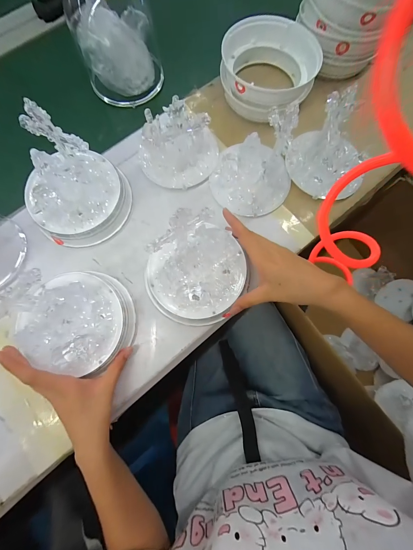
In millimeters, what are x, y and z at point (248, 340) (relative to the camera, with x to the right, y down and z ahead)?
(81, 127, 473)

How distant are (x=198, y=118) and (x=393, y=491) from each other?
516 millimetres

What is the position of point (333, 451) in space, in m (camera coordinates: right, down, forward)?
(0.189, 0.264, 0.364)

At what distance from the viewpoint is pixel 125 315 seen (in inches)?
12.94

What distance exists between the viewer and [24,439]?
0.323 m

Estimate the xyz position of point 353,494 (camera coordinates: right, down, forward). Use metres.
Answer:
(0.152, 0.228, 0.254)

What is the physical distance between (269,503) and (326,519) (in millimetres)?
64

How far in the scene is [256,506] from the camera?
0.281 metres

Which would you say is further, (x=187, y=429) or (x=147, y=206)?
(x=187, y=429)

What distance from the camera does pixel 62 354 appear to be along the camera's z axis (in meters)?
0.302

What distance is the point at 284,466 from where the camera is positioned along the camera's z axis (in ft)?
1.092

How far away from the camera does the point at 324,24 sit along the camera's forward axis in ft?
1.287

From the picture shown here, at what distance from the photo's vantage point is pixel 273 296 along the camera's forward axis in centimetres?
29.7

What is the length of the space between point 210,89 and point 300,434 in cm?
63.0

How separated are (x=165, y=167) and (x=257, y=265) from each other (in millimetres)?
231

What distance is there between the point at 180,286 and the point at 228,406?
27.4 centimetres

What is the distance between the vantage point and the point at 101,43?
1.269 feet

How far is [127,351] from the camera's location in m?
0.328

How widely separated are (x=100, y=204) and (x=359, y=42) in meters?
0.483

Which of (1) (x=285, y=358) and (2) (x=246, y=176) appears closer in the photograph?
(2) (x=246, y=176)

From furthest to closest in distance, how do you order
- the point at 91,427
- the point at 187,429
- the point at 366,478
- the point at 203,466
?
the point at 187,429 > the point at 203,466 > the point at 366,478 > the point at 91,427

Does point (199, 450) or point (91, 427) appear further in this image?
point (199, 450)

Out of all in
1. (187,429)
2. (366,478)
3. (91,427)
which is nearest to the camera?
(91,427)
